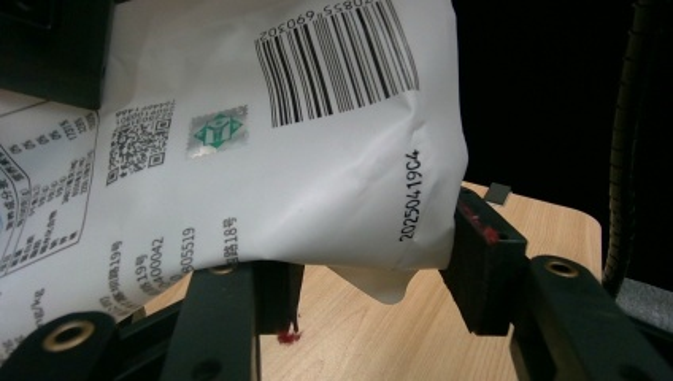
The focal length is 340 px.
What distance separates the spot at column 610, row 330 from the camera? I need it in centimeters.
5.1 centimeters
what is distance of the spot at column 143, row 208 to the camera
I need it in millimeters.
67 millimeters
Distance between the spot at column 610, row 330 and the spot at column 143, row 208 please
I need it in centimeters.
8.2 centimeters
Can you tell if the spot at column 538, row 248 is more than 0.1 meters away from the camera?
Yes
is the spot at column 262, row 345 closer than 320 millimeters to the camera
Yes
